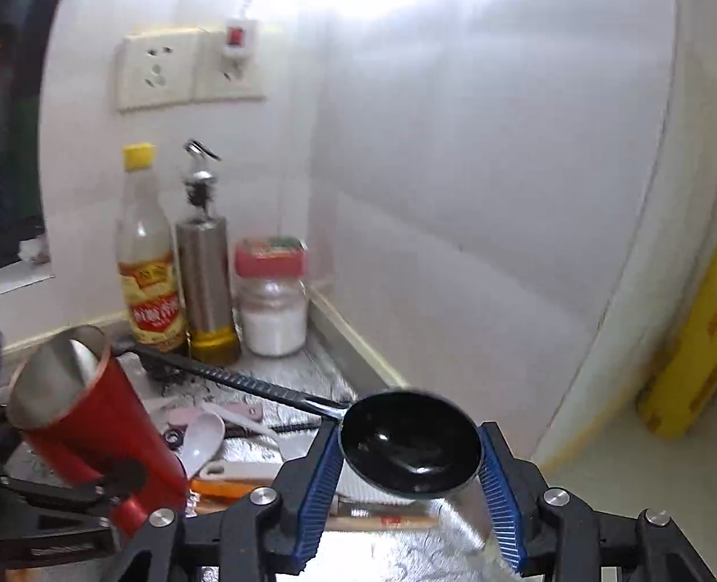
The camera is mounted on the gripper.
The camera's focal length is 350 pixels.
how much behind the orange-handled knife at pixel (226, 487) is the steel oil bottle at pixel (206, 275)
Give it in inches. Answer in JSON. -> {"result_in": 4.6}
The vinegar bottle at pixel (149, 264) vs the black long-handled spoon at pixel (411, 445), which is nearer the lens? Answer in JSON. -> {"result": "black long-handled spoon"}
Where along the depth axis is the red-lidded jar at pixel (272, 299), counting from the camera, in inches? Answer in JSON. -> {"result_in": 15.1}
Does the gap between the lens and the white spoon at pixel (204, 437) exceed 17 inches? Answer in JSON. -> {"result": false}
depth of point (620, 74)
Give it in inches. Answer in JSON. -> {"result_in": 4.3}
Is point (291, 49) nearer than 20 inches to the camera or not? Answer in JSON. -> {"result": true}
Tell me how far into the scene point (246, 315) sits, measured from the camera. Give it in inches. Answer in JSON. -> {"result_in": 15.5}
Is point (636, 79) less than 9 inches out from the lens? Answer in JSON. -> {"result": true}
